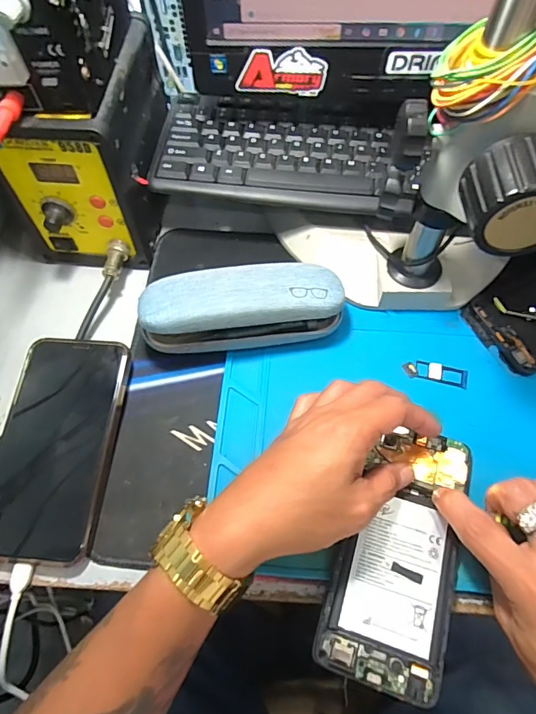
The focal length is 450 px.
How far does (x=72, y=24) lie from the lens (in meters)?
0.264

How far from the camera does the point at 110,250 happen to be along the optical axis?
1.245ft

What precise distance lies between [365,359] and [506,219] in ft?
0.510

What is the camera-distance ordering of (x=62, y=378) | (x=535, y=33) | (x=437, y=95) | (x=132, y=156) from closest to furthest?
(x=535, y=33), (x=437, y=95), (x=132, y=156), (x=62, y=378)

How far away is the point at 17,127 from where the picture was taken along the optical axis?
0.296m

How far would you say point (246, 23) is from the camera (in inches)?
13.03

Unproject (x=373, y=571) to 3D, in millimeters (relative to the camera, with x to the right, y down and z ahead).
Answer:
(67, 135, 282)

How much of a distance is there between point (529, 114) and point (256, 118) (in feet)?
0.830

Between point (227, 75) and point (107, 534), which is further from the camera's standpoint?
point (227, 75)

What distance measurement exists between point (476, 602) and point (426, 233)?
252mm

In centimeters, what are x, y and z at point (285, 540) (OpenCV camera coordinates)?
(0.9, 9.8, 23.9)

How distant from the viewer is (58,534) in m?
0.335

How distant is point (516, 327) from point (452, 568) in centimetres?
19.7

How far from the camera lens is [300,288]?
336mm

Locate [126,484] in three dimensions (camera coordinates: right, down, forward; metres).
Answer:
(-0.100, 0.090, 0.316)

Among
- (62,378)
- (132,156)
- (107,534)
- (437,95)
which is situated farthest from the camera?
(62,378)

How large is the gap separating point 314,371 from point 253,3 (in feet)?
0.895

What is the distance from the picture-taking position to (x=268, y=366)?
0.358 meters

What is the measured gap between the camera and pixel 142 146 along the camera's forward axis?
37.5 centimetres

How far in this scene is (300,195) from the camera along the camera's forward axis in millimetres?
384

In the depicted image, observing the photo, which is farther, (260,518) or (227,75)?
(227,75)

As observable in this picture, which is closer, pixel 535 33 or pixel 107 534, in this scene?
pixel 535 33

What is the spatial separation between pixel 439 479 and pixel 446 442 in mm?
28
